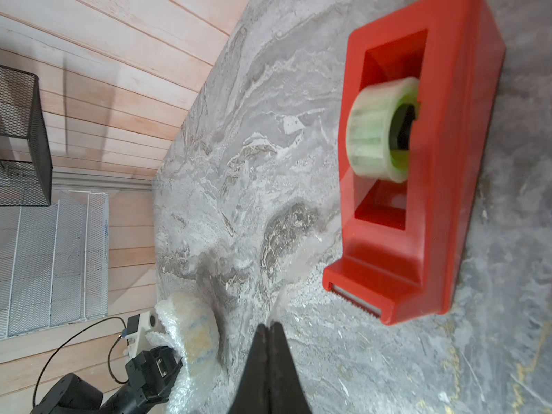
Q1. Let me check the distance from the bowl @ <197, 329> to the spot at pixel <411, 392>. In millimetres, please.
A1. Around 278 mm.

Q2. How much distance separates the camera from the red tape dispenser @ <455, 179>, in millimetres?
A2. Around 116 mm.

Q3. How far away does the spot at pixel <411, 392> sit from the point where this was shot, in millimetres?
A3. Around 169 mm.

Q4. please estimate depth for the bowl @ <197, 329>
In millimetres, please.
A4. Around 341 mm.

